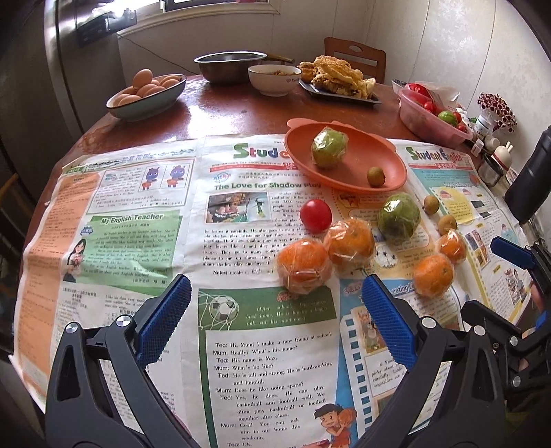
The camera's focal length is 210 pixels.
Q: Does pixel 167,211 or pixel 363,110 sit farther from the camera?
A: pixel 363,110
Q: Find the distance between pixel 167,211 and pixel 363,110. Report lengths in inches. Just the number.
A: 17.0
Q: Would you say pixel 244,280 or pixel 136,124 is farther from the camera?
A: pixel 136,124
